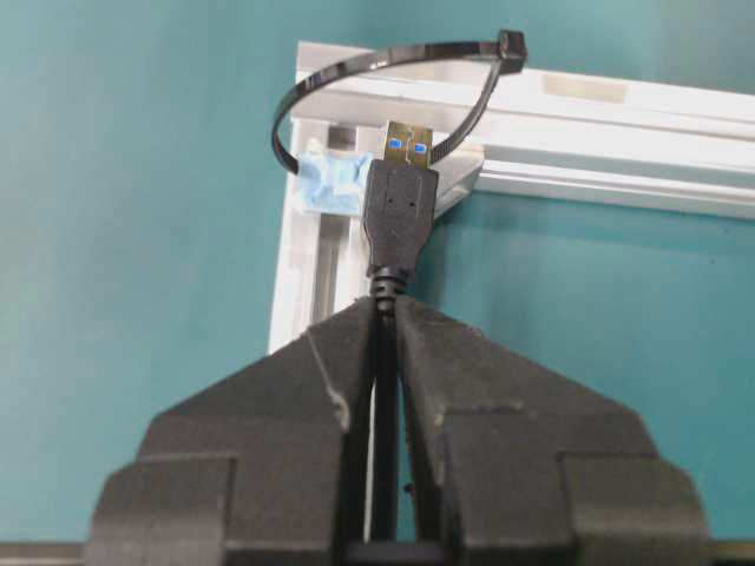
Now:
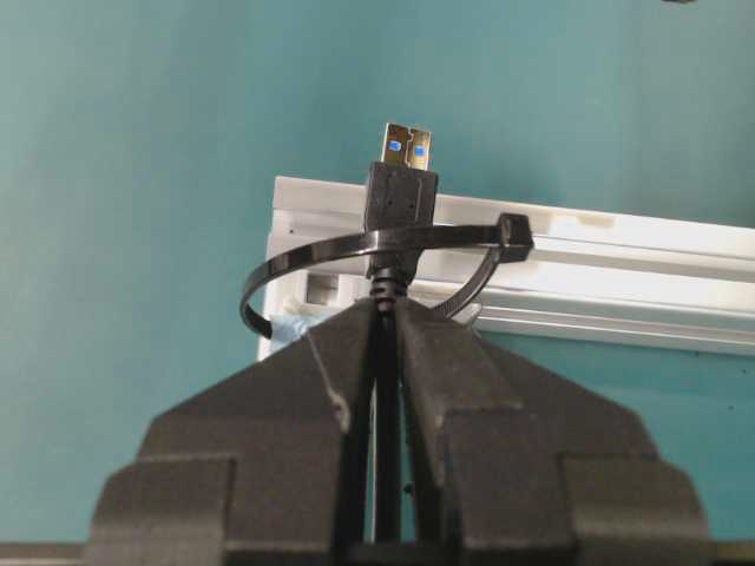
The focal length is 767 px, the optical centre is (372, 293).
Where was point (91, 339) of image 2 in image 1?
[133, 192]
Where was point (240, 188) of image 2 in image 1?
[264, 64]
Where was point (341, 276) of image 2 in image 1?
[358, 129]
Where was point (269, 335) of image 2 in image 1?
[296, 171]
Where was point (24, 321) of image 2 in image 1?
[73, 176]
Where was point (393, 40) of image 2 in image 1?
out of view
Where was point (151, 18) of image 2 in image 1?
out of view
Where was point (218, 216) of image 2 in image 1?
[245, 88]
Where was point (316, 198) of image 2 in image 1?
[335, 61]
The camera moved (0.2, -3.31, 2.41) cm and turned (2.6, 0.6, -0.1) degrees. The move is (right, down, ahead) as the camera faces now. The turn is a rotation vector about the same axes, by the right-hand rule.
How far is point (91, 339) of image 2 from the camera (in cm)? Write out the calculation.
In image 1: (133, 192)
Lens distortion: small
Corrected for the turn = (133, 192) rotated by (-2.6, -0.6, 0.1) degrees = (126, 227)
Shift in y = 227 - 339 = -112 px
Pixels from centre = 227 - 293 = -66 px
Depth = (focal length * move down - pixels from centre * move ahead) / shift = (767 * (-3.31) - (-66) * 2.41) / (-112) = (-2538.77 - (-159.06)) / (-112) = -2379.71 / (-112) = 21.2 cm
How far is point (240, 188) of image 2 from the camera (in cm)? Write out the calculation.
In image 1: (264, 64)
Lens distortion: small
Corrected for the turn = (264, 64) rotated by (-2.6, -0.6, 0.1) degrees = (258, 101)
Shift in y = 101 - 188 = -87 px
Pixels from centre = 101 - 293 = -192 px
Depth = (focal length * move down - pixels from centre * move ahead) / shift = (767 * (-3.31) - (-192) * 2.41) / (-87) = (-2538.77 - (-462.72)) / (-87) = -2076.05 / (-87) = 23.9 cm
